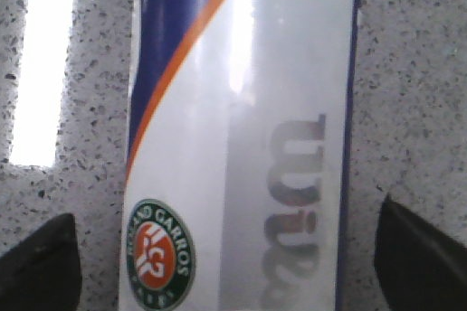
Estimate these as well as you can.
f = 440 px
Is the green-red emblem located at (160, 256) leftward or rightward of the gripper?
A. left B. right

A. left

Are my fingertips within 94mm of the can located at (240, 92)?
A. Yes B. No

A. Yes

